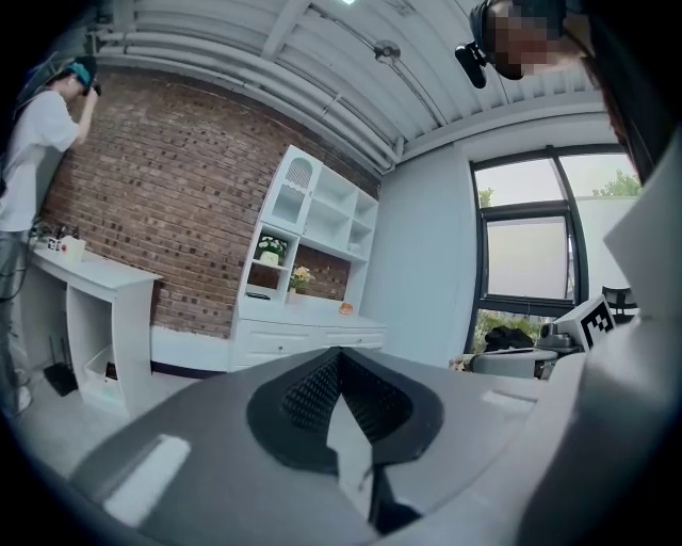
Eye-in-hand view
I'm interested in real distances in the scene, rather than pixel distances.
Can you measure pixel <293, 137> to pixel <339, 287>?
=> 165 centimetres or so.
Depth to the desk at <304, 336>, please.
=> I'd estimate 76 centimetres.
